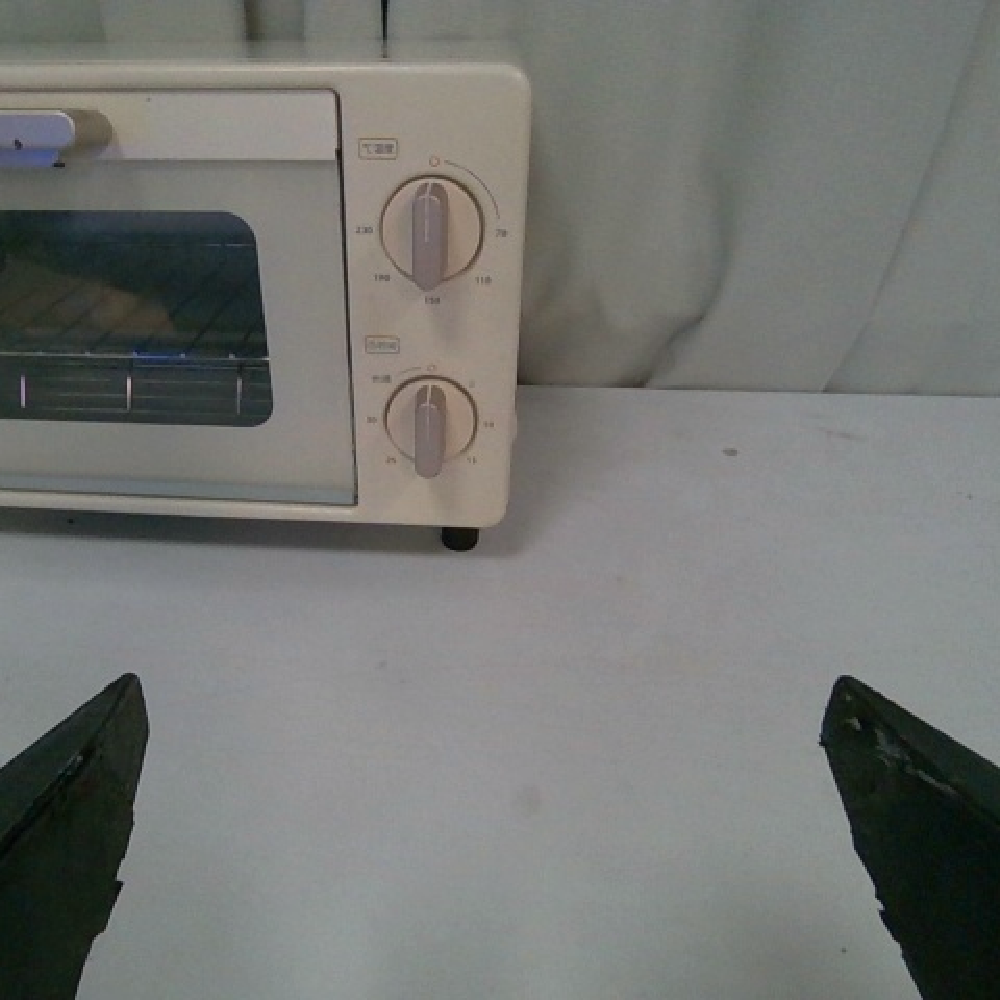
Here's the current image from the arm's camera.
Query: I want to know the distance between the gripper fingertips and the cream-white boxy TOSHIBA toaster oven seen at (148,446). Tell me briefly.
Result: Approximately 284 millimeters.
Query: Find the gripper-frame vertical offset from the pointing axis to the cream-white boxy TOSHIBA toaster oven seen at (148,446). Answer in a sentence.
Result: It's 85 millimeters down in the gripper's frame.
